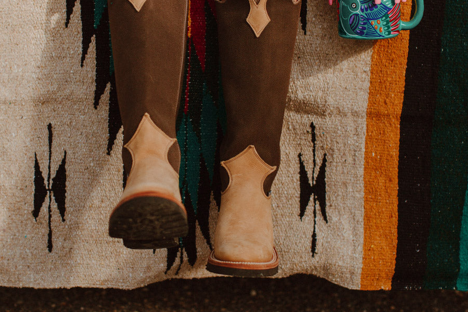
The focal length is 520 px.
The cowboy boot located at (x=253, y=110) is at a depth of 70.0 centimetres.
